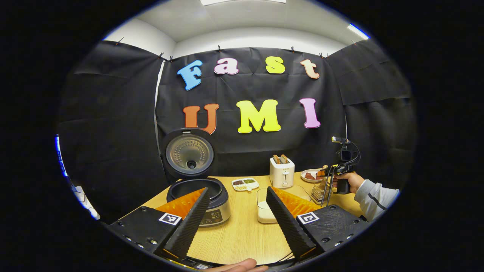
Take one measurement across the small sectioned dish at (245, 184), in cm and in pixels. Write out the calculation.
Physical size ≈ 16.1 cm
Edge pixels: (231, 184), (259, 184)
Size in pixels = 259 − 231 = 28 px
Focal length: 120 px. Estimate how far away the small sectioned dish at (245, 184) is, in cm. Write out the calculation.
Depth = focal length × physical size ÷ size in pixels = 120 × 16.1 ÷ 28 = 69.0 cm
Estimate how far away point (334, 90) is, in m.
0.776
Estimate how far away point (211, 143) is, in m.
0.444
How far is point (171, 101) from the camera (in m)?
0.905
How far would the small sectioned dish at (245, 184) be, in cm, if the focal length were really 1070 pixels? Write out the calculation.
Depth = focal length × physical size ÷ size in pixels = 1070 × 16.1 ÷ 28 = 615.2 cm
